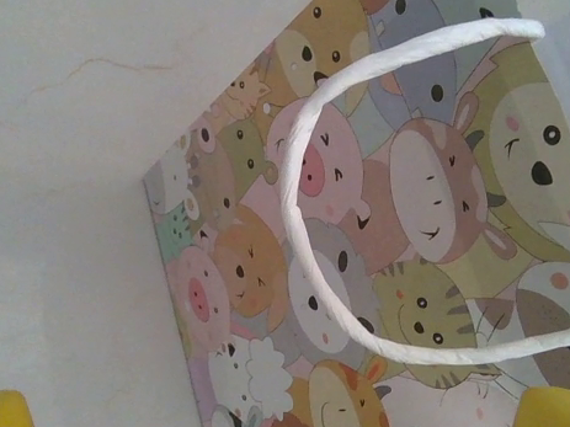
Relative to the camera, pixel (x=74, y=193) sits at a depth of 0.314 metres.
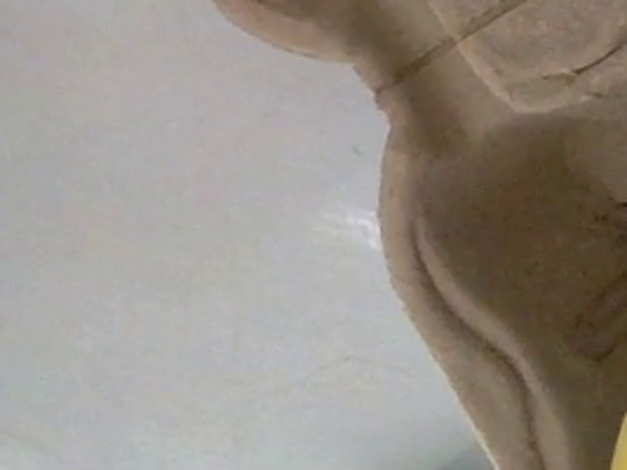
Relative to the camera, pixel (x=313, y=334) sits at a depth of 0.288 metres.
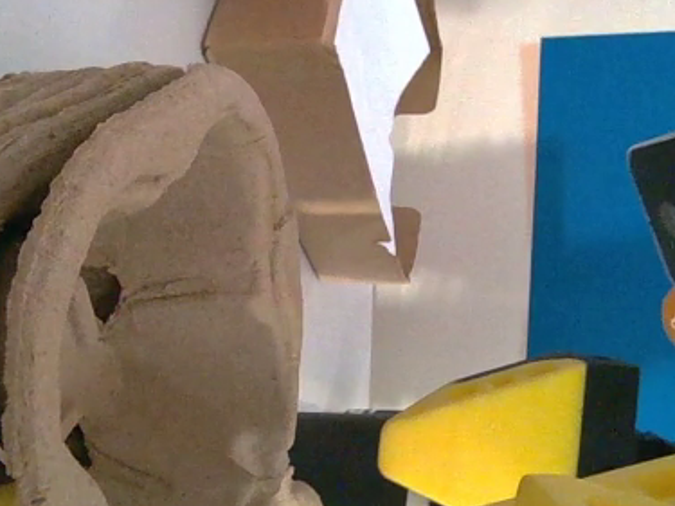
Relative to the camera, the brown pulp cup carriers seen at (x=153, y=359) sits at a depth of 0.153 metres.
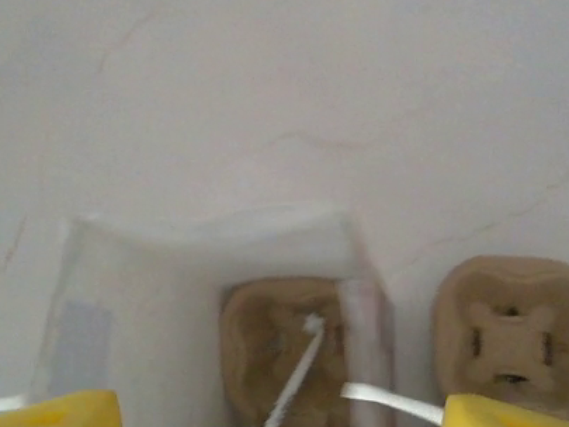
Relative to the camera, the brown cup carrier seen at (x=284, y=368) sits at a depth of 0.396 metres.
